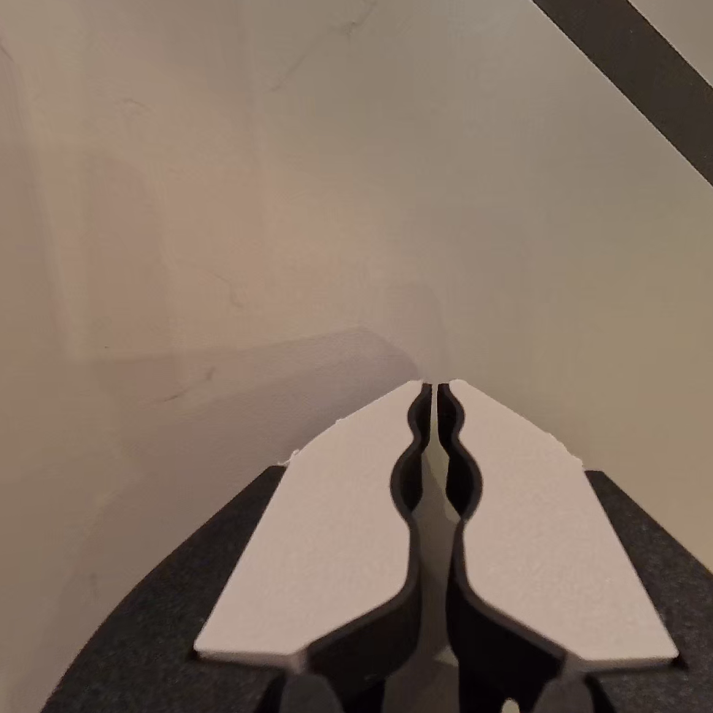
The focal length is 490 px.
Work out how far the spot at column 449, row 428 is from the camera's viewpoint. Tell me briefly. -> 0.116 metres, roughly.
For this image, determine the depth of the spot at column 431, row 664. Answer in a sentence. -> That's 0.124 metres.
Give me the depth of the spot at column 51, row 474. Tell me briefly. -> Close to 0.135 metres.
I'd like the distance from the camera to the spot at column 206, row 444. Tell me briefly. -> Depth: 0.141 metres.
As seen in the photo, which lies farther from the camera: the spot at column 191, row 558 or the spot at column 255, row 463? Answer in a sentence. -> The spot at column 255, row 463 is deeper.
